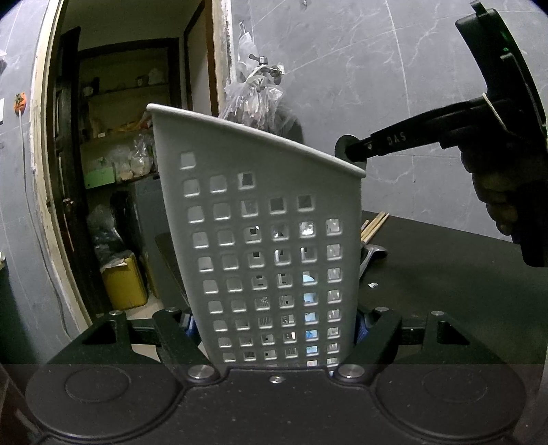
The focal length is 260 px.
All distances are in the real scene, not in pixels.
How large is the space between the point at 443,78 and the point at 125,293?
1.91 metres

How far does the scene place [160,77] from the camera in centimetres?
166.4

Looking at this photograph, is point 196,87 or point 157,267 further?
point 196,87

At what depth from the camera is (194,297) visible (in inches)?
3.62

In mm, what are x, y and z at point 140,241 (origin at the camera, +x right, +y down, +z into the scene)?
(-755, 26, 1271)

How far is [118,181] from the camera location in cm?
166.2

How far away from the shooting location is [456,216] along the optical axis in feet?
1.39

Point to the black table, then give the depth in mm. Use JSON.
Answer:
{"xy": [445, 274], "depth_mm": 275}

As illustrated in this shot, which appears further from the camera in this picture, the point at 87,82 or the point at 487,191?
the point at 87,82

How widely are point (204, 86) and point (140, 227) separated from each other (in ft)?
3.20

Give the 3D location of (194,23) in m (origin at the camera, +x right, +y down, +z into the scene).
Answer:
(-0.641, -1.630, 1.371)

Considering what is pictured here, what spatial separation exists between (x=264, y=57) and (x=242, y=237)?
865 millimetres

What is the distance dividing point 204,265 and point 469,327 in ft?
0.75

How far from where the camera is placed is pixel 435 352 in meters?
0.06

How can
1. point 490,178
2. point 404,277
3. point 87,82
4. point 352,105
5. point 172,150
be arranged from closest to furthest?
point 172,150 → point 490,178 → point 404,277 → point 352,105 → point 87,82

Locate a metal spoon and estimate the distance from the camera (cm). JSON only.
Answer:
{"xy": [371, 255], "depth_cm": 33.3}

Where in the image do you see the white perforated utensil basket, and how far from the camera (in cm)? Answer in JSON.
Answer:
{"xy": [267, 239], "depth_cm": 8.8}

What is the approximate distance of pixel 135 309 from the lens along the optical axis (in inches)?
60.47

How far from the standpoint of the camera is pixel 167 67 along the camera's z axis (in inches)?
66.82

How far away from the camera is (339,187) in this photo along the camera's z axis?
8.4 centimetres
